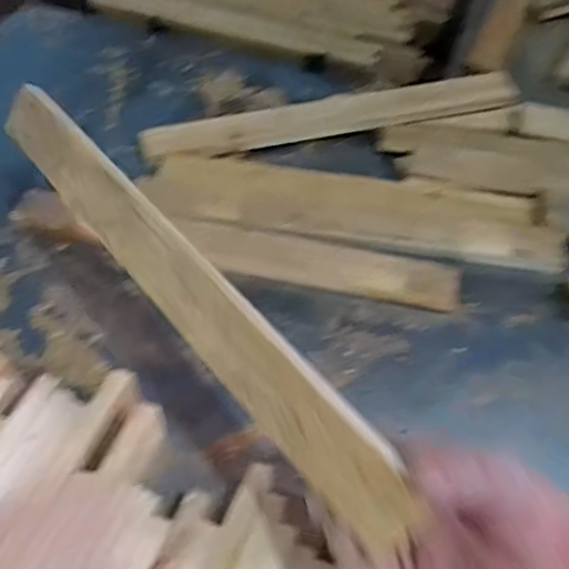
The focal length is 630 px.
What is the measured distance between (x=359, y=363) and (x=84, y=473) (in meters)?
0.283

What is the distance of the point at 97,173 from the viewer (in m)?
0.524

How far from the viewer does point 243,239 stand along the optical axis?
722mm

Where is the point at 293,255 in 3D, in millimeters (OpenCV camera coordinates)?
(10, -33, 717)

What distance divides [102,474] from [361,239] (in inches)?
15.38

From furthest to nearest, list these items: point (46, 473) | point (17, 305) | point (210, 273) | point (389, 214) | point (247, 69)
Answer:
1. point (247, 69)
2. point (389, 214)
3. point (17, 305)
4. point (46, 473)
5. point (210, 273)

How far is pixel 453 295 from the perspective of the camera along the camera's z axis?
695 mm

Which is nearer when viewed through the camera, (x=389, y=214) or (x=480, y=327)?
(x=480, y=327)

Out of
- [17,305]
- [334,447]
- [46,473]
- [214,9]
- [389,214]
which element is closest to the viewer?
[334,447]

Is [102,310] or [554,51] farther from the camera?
[554,51]

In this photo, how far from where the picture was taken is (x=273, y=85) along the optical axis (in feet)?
3.159

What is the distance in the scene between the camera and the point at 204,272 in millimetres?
459

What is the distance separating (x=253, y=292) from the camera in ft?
2.240

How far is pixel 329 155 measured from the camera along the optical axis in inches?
33.64

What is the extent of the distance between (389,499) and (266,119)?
61.4 centimetres

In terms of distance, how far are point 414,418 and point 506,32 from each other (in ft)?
2.325

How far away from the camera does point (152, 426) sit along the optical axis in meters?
0.541

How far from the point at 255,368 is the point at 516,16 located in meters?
0.893

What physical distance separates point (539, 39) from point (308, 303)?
0.721 m

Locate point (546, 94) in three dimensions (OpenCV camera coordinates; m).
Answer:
(0.412, -0.298, 0.986)

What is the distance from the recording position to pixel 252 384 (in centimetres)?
42.7

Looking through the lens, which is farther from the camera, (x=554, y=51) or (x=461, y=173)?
(x=554, y=51)

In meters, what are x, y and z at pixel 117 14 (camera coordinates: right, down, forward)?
(-0.281, -0.452, 1.063)
